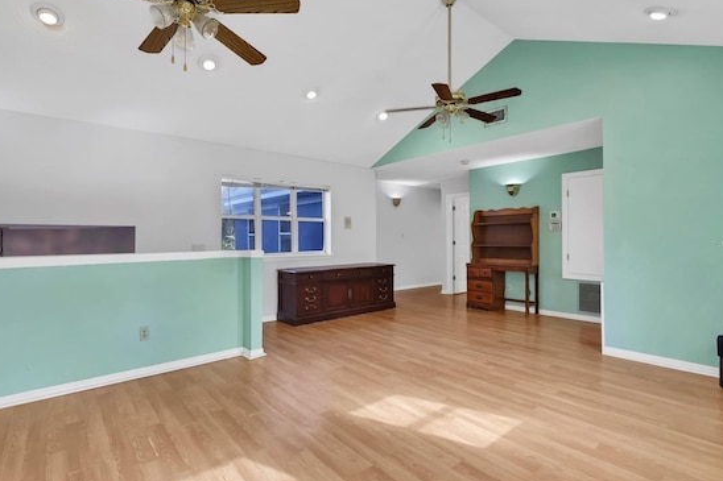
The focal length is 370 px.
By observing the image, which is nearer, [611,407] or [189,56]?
[611,407]

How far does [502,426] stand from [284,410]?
1.51 metres

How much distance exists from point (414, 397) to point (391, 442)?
69cm

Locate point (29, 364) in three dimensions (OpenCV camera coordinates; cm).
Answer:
(-263, 98, 277)

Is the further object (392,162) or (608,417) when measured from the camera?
(392,162)

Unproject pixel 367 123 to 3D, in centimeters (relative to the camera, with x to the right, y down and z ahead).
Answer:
(8, -179, 564)

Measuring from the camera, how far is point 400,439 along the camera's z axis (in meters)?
2.32

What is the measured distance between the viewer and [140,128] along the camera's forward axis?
4.38 m

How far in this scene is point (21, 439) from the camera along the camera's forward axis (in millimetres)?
2218

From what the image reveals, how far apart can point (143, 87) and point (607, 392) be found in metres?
5.20

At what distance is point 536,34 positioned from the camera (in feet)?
14.0

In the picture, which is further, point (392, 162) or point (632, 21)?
point (392, 162)

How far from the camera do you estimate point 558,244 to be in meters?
6.04

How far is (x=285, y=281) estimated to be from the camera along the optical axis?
18.0 feet

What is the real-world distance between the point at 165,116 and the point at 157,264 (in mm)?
1967

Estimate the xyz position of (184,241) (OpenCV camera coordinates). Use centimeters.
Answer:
(-237, 2, 479)

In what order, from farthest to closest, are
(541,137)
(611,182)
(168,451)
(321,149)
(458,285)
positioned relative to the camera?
1. (458,285)
2. (321,149)
3. (541,137)
4. (611,182)
5. (168,451)

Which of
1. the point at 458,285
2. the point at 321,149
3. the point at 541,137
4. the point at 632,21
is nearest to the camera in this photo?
the point at 632,21

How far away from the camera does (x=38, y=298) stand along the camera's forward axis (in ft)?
9.23

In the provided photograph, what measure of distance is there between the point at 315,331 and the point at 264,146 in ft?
9.28

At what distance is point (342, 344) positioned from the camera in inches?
172

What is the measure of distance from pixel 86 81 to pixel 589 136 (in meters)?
5.85

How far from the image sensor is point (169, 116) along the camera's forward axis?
14.2 ft
